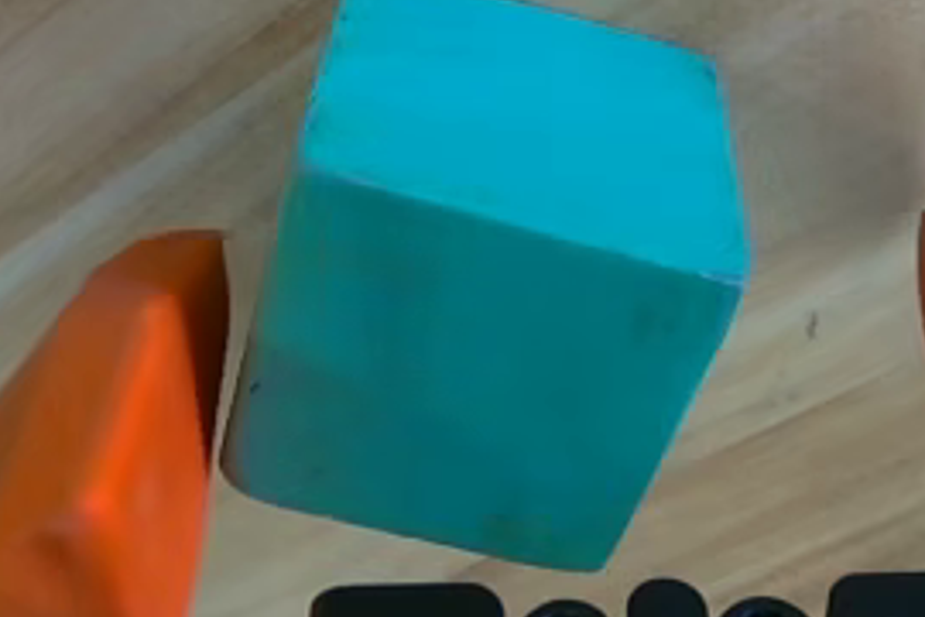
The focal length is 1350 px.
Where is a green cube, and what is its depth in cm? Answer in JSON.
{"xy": [508, 269], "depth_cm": 11.4}
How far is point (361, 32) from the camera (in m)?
0.129
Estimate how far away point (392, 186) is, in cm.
11.0
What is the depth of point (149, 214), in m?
0.163
